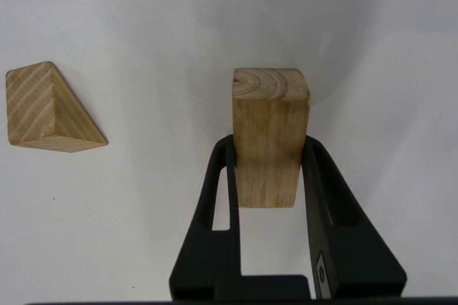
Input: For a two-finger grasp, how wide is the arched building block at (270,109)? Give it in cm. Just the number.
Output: 2.8
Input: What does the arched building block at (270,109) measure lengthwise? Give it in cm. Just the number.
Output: 6.4
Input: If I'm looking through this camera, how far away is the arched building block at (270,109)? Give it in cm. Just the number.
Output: 10.0
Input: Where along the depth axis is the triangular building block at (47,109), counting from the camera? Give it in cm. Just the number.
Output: 12.1
